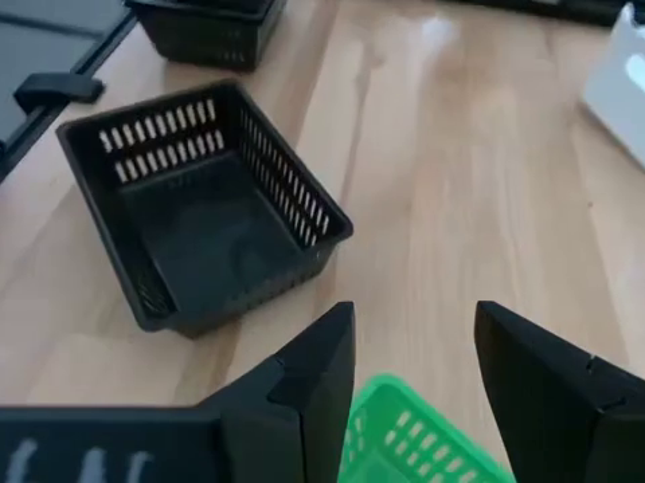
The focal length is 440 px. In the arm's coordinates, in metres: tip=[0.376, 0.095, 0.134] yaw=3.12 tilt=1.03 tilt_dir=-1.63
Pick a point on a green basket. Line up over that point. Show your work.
Green basket: at (405, 444)
Going straight down, the gripper lands at: (379, 435)
Offset right in the image ≈ 0.011 m
Offset up in the image ≈ -0.003 m
Image right, in the arm's axes = (cos(yaw), sin(yaw)) = (cos(3.12), sin(3.12)) = (-1.000, 0.022)
Image up, in the arm's axes = (-sin(yaw), cos(yaw)) = (-0.022, -1.000)
Move = offset right × image right + offset up × image up = 0.011 × (-1.000, 0.022) + (-0.003) × (-0.022, -1.000) = (-0.011, 0.003) m
Target = tip + move = (0.376, 0.095) + (-0.011, 0.003) = (0.365, 0.098) m
Distance to move = √((-0.011)² + 0.003²) = 0.011 m
Lined up before the move (within 0.02 m)? 0.011 < 0.02, so yes
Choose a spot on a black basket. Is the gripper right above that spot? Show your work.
Black basket: at (223, 223)
Going straight down, the gripper lands at: (379, 435)
Offset right in the image ≈ -0.102 m
Offset up in the image ≈ 0.134 m
Image right, in the arm's axes = (cos(yaw), sin(yaw)) = (cos(3.12), sin(3.12)) = (-1.000, 0.022)
Image up, in the arm's axes = (-sin(yaw), cos(yaw)) = (-0.022, -1.000)
Move = offset right × image right + offset up × image up = -0.102 × (-1.000, 0.022) + 0.134 × (-0.022, -1.000) = (0.099, -0.136) m
Target = tip + move = (0.376, 0.095) + (0.099, -0.136) = (0.475, -0.041) m
Distance to move = √(0.099² + (-0.136)²) = 0.168 m
Lined up (within 0.02 m)? 0.168 ≥ 0.02, so no
